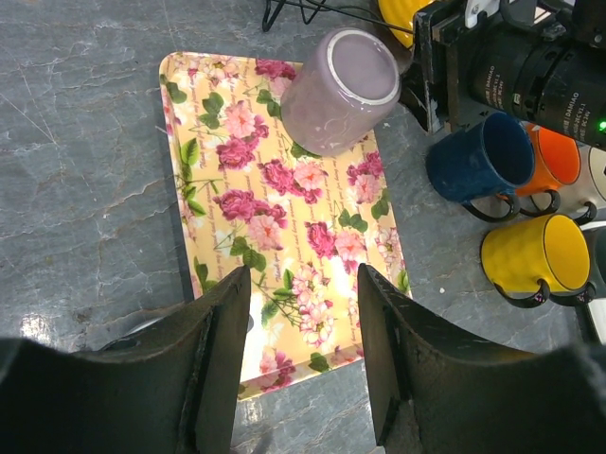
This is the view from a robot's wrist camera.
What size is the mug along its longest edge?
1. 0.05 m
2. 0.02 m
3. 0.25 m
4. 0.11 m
4. 0.11 m

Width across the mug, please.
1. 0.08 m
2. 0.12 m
1. 0.08 m

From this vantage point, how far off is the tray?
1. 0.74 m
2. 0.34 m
2. 0.34 m

